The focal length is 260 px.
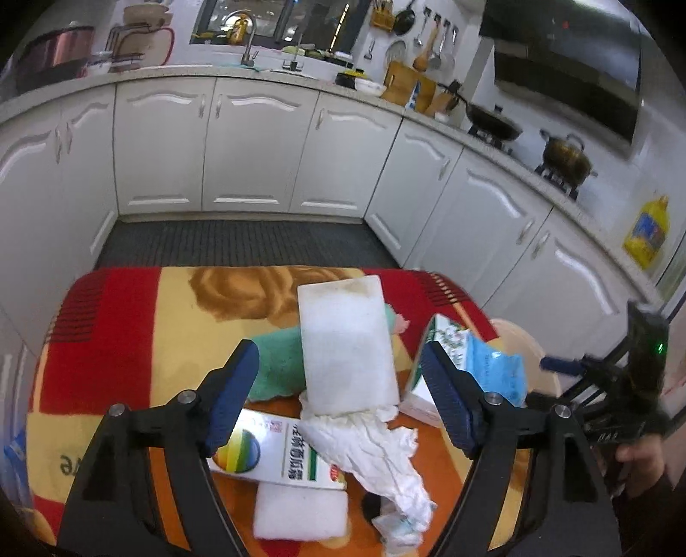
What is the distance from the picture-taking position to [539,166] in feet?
2.67

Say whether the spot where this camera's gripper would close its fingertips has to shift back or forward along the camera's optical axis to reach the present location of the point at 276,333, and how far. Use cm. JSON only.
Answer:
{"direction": "forward", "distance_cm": 8.2}

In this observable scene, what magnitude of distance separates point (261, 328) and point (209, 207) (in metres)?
1.13

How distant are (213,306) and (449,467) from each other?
28.1 centimetres

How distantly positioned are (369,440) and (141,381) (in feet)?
0.62

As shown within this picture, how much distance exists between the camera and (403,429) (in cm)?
20.2

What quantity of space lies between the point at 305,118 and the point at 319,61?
64.9 cm

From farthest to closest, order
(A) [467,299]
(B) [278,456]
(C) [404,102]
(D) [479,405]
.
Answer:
(C) [404,102] → (A) [467,299] → (B) [278,456] → (D) [479,405]

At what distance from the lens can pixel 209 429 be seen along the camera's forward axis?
63 millimetres

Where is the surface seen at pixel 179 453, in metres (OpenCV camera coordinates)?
(-0.042, 0.045, 0.048)

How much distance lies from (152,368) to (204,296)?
99mm

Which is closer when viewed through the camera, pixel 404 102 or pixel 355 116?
pixel 355 116

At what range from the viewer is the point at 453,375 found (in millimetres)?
84

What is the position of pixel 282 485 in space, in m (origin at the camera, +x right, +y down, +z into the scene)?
(-0.036, 0.128, 0.128)

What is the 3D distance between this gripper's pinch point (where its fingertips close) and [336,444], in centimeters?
7.4

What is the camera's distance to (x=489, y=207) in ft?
2.67

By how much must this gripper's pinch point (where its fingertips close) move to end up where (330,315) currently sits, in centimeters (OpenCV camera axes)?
(-0.5, -1.4, 3.2)

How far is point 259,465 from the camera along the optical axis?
0.440ft

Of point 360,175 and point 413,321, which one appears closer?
point 413,321

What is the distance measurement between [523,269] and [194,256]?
4.074 feet

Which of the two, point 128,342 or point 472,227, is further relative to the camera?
point 472,227

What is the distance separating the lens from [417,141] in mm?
1097

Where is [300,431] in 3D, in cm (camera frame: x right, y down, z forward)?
(-2.6, 10.2, 15.9)

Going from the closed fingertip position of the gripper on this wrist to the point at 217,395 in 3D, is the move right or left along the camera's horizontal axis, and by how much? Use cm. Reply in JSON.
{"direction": "left", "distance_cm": 3.9}

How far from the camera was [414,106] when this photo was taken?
1.18 meters

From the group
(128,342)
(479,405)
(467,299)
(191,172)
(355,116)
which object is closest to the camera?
(479,405)

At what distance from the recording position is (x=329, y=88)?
93.6 centimetres
